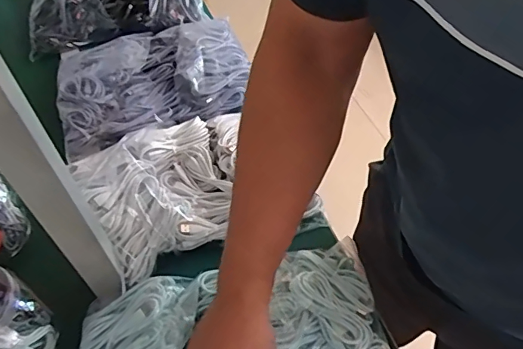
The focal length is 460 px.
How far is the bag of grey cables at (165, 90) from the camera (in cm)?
84.6
